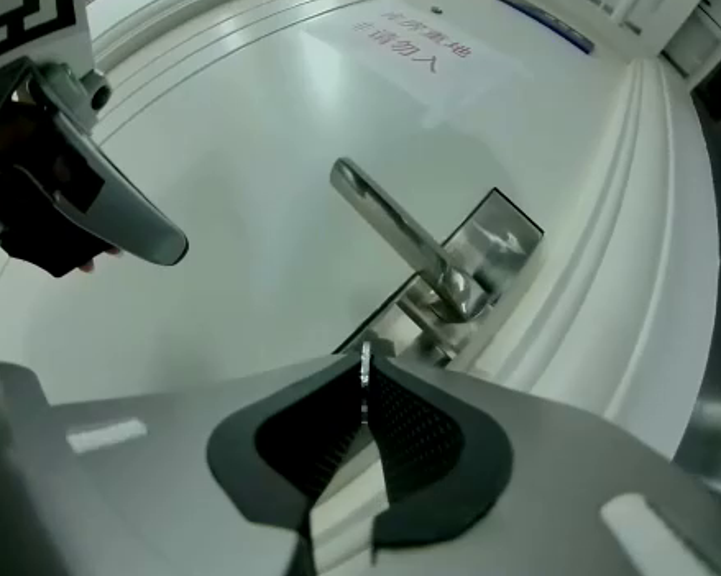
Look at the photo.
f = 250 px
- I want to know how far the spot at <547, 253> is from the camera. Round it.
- About 20 cm.
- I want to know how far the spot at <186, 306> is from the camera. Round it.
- About 20 cm.
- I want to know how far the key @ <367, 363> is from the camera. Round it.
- About 11 cm.
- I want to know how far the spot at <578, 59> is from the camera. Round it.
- About 26 cm.
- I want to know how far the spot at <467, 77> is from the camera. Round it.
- About 24 cm.
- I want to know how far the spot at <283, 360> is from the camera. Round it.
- About 19 cm.
